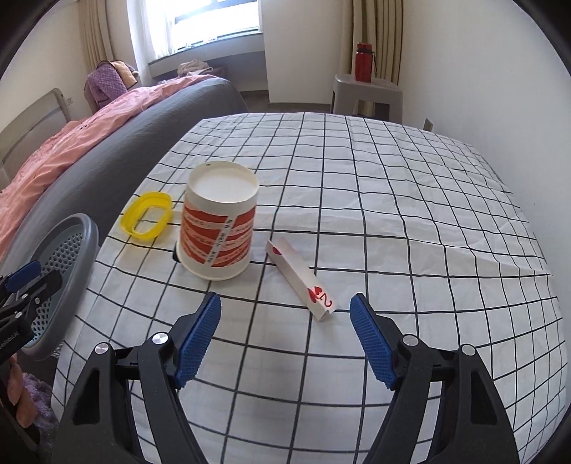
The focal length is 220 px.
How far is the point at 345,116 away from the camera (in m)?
0.431

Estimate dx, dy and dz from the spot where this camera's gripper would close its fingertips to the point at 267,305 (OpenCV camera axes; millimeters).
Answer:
(-16, 18, 47)

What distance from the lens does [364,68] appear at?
65.4 centimetres

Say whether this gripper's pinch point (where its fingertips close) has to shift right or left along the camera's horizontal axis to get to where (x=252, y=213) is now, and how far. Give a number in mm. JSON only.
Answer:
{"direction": "left", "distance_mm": 25}

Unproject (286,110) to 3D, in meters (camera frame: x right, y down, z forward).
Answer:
(0.009, -1.071, 1.597)

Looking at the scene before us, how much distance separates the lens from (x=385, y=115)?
2.815 ft

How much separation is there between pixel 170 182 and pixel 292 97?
1764 millimetres

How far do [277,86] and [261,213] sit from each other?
184.0 centimetres

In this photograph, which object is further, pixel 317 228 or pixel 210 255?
pixel 317 228

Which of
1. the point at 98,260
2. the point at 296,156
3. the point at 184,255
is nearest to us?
the point at 184,255

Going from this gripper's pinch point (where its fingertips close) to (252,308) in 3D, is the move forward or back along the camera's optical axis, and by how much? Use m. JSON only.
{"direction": "forward", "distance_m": 0.046}

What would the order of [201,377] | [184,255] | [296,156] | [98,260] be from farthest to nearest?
[296,156] > [98,260] > [184,255] > [201,377]

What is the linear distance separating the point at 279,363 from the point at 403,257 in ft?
0.489

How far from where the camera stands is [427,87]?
75.9 centimetres

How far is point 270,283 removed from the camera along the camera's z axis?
0.189m

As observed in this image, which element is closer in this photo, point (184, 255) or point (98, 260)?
point (184, 255)

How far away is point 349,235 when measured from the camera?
0.211 m

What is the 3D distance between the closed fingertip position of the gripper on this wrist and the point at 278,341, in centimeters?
5.0

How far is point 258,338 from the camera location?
159mm

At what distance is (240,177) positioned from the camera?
0.507 feet

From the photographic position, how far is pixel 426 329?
148 millimetres

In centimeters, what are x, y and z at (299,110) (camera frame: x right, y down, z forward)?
(11.7, -105.4, 158.0)

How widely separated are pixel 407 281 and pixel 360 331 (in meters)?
0.113

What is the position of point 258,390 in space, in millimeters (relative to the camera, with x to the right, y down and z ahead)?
(-20, 110, 131)

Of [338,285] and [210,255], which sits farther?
[338,285]

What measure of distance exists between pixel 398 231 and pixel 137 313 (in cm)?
27.7

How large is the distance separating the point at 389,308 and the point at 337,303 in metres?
0.046
